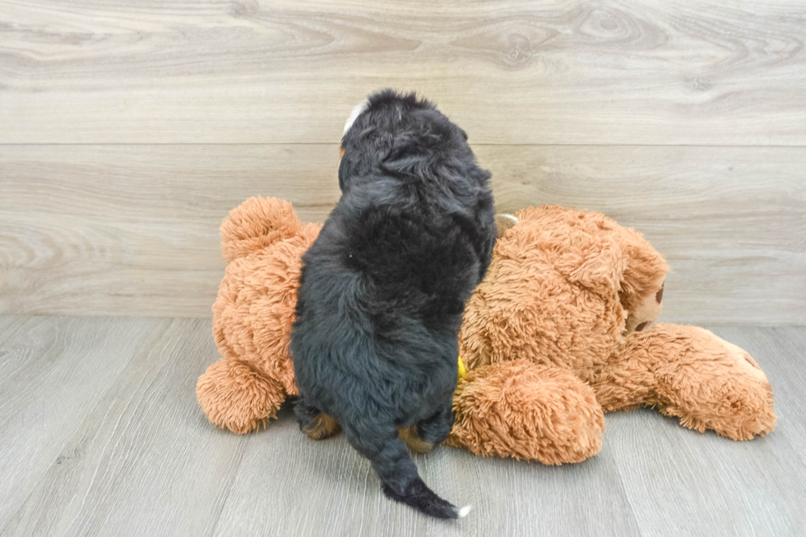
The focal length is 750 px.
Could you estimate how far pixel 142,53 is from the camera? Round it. 75 cm
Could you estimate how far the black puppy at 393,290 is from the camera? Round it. 55 cm
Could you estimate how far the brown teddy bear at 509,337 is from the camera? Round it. 64 cm
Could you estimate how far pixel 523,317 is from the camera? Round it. 64 cm
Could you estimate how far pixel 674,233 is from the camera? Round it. 79 cm
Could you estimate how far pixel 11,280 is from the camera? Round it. 87 cm
